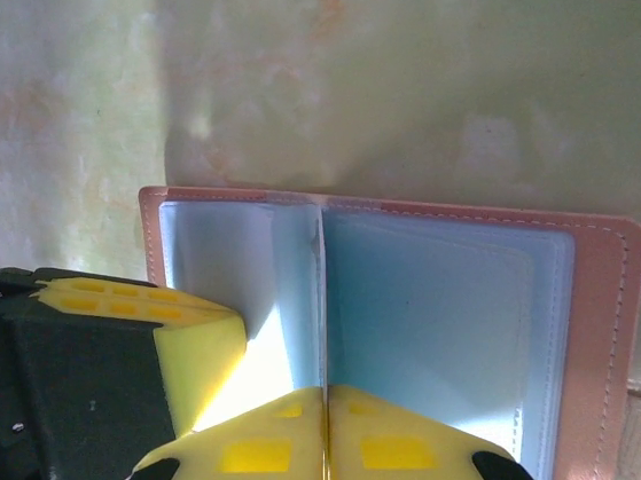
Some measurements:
**If I'm looking through this camera, how far away is the spot at pixel 455,104? (Unit: m) A rough figure will do. Return JSON.**
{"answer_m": 0.11}

**Which is the more faraway one, the spot at pixel 12,111 or the spot at pixel 588,375? Return JSON.**
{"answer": "spot at pixel 12,111"}

**Ranking the spot at pixel 503,84 and the spot at pixel 154,319 by distance from the camera, which comes out farther? Return JSON.**
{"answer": "spot at pixel 154,319"}

**please estimate depth for the spot at pixel 95,469
(Unit: m) A rough figure will do. Return JSON.**
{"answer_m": 0.12}

**What depth would a depth sensor at the camera report for the spot at pixel 53,473? (Unit: m) A rough figure will do. Return JSON.**
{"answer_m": 0.12}

